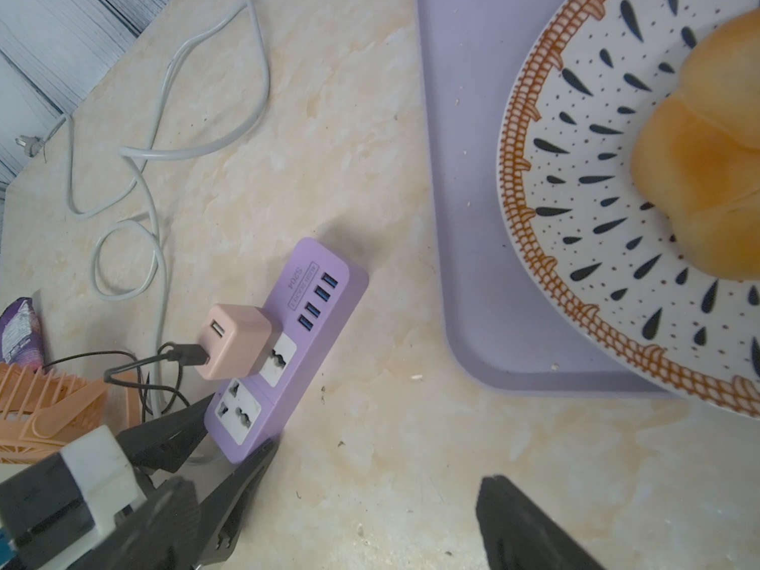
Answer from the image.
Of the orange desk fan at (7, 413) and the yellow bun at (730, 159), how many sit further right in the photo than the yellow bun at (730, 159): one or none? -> None
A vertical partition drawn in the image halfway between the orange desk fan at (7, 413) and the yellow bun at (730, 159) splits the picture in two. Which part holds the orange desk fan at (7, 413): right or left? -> Left
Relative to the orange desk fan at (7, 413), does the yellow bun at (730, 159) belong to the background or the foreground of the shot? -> The foreground
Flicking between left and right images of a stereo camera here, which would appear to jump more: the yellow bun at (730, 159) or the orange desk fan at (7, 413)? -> The yellow bun
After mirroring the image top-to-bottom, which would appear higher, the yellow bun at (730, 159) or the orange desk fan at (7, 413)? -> The orange desk fan
